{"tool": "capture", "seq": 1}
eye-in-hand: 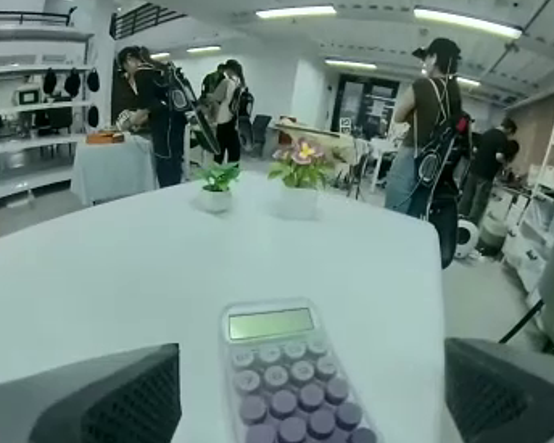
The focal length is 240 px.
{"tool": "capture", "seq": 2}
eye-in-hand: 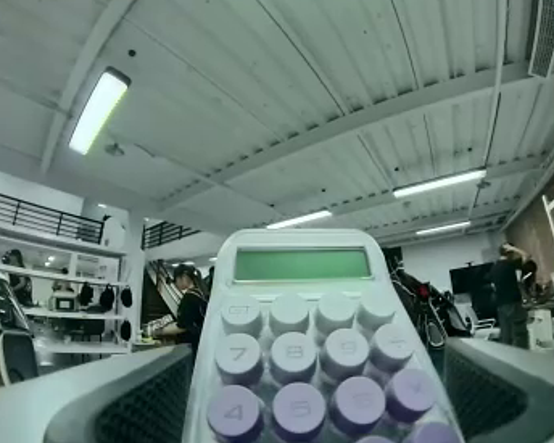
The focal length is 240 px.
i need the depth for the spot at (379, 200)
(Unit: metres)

3.89

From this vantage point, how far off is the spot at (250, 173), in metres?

2.94

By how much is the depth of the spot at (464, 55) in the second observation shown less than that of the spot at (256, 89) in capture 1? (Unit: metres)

3.82

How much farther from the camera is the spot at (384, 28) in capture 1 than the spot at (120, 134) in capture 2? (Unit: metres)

0.75

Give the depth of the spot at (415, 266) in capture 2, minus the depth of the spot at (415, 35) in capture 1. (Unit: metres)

1.81

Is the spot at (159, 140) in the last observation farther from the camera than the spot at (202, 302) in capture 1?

Yes.

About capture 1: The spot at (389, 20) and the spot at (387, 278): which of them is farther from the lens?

spot at (389, 20)

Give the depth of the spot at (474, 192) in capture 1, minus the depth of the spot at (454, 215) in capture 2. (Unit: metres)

-1.69

